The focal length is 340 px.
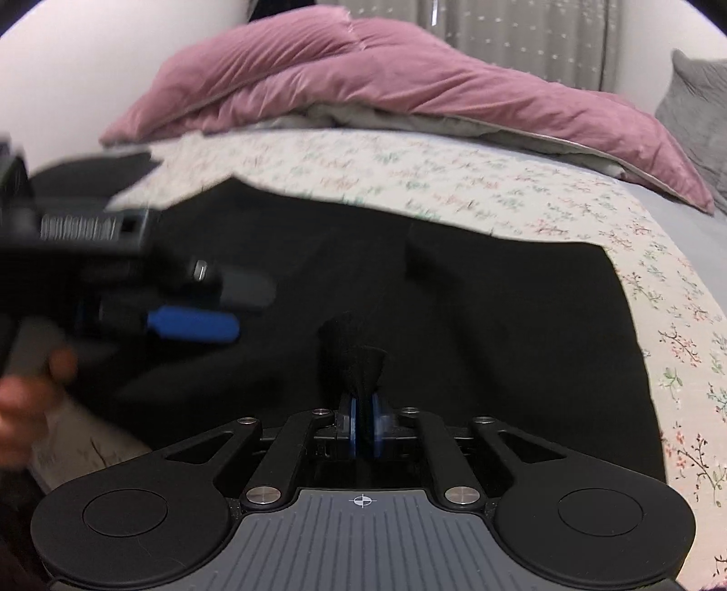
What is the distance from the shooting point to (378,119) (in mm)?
642

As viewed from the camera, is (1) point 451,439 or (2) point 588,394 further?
(2) point 588,394

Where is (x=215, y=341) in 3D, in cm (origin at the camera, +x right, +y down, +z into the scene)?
(-8.9, 1.6, 18.8)

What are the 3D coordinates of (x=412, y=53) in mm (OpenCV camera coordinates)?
(109, -600, 604)

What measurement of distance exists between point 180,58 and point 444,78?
743 millimetres

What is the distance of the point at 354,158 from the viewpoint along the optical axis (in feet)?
1.572

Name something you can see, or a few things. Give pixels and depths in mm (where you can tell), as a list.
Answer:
- pants [500,318]: 209 mm
- pink duvet [364,77]: 596 mm
- black cloth [357,355]
- floral sheet [455,173]: 450 mm

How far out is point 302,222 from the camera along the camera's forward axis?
0.946 feet

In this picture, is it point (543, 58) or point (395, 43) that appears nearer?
point (395, 43)

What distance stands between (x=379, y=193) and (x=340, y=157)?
16.5cm

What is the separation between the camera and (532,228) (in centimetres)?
32.5

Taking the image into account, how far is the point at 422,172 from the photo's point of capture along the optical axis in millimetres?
442

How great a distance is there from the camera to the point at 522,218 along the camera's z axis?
0.345 metres

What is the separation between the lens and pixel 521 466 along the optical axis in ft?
0.207

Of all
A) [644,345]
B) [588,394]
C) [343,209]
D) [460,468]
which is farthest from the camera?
[343,209]

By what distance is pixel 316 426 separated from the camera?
0.291 ft

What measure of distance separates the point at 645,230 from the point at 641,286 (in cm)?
20.5

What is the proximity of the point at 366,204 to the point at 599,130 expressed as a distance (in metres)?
0.629
